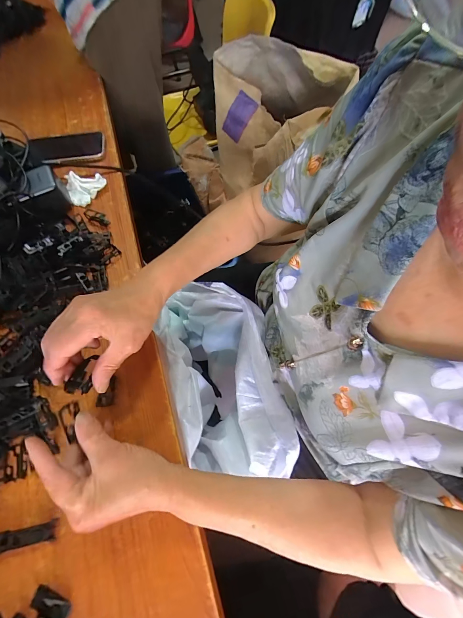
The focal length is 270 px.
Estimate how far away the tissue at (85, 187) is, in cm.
47.4
